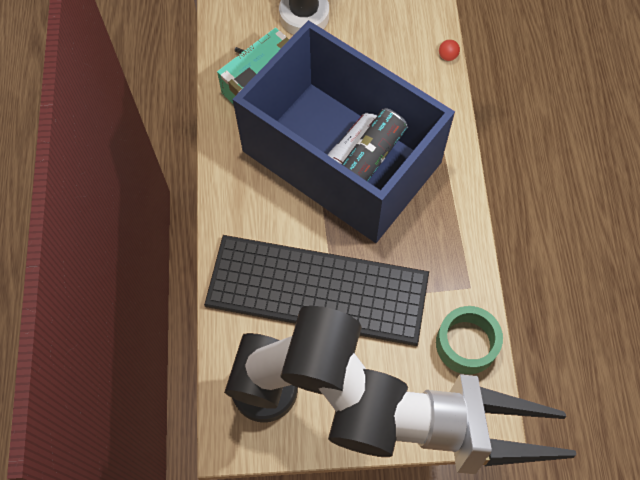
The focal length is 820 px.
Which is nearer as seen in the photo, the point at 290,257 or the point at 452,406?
the point at 452,406

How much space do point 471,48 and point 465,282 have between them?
1424mm

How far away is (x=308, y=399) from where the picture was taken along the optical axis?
4.261 feet

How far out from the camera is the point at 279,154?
1375 mm

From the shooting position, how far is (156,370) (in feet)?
6.686

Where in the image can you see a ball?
(449, 50)

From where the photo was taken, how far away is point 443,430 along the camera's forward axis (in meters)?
0.986

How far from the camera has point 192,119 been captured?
2.505 meters

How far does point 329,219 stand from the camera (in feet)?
4.670

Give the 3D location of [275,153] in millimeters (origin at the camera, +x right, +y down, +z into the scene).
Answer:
(-76, -147, 1384)

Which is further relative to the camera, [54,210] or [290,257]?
[290,257]

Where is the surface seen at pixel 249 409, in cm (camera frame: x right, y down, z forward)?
(-10.9, 26.2, 125.8)

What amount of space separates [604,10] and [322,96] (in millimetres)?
1541

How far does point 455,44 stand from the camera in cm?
152.3

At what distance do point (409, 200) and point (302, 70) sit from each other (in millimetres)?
303

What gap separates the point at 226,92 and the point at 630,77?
157.3cm

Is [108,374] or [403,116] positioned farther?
[108,374]

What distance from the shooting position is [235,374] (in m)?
1.164
